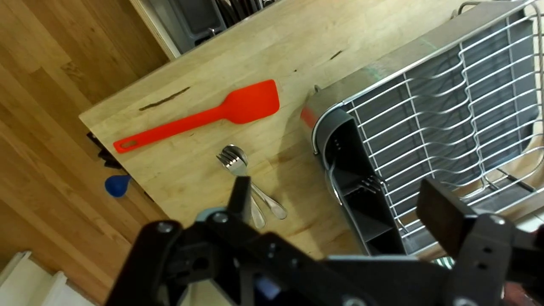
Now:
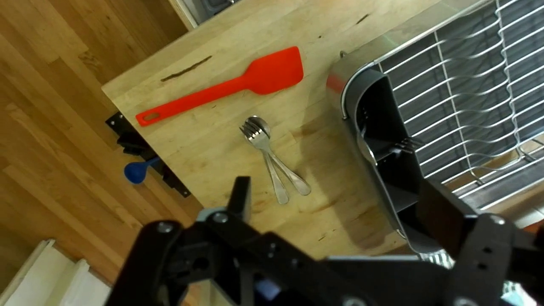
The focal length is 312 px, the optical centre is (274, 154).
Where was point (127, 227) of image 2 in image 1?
[107, 238]
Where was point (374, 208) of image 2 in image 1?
[348, 231]
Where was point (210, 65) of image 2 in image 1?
[188, 96]
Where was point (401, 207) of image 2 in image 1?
[370, 237]
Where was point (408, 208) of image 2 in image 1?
[378, 236]
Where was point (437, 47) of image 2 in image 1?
[405, 84]
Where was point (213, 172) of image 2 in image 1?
[191, 197]
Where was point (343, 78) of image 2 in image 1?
[315, 114]
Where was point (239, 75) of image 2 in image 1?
[216, 105]
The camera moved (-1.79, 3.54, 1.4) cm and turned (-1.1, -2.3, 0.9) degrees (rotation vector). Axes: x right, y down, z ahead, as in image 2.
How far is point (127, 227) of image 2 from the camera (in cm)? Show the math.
In image 1: (107, 238)
Lens distortion: small
Without the rotation = (107, 238) rotated by (1.1, 2.3, -0.9) degrees = (125, 232)
Parallax in y = 232 - 227 = 5 px, too small to triangulate
Depth ~ 163.2 cm
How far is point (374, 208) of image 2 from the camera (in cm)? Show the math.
In image 1: (348, 231)
Lens distortion: small
Without the rotation = (348, 231) rotated by (1.1, 2.3, -0.9) degrees = (362, 224)
Parallax in y = 224 - 208 = 16 px
Pixels from centre = 224 - 154 = 70 px
Depth = (focal length * move down - pixels from centre * move ahead) / parallax = (312 * 3.54 - 70 * 1.4) / 16 = (1104.48 - 98) / 16 = 1006.48 / 16 = 62.9 cm
